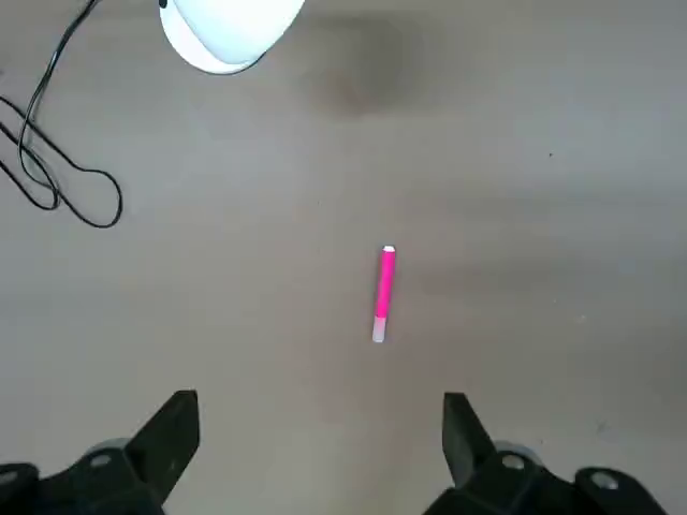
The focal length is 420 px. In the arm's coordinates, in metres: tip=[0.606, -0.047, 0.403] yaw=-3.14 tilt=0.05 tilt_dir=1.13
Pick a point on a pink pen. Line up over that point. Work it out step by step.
Pink pen: pixel (388, 265)
Spot straight below the gripper: (351, 248)
Gap right in the picture ~ 0.049 m
Gap up in the picture ~ -0.021 m
Picture right, in the arm's axes = (cos(yaw), sin(yaw)) = (cos(-3.14), sin(-3.14)) = (-1.000, -0.002)
Picture up, in the arm's axes = (-sin(yaw), cos(yaw)) = (0.002, -1.000)
Move = gap right * picture right + gap up * picture up = 0.049 * (-1.000, -0.002) + (-0.021) * (0.002, -1.000) = (-0.049, 0.021) m
New position = tip + move = (0.606, -0.047) + (-0.049, 0.021) = (0.557, -0.026) m
Distance to move = sqrt((-0.049)**2 + 0.021**2) = 0.053 m
Lined up to begin with (within 0.02 m)? 0.053 >= 0.02, so no
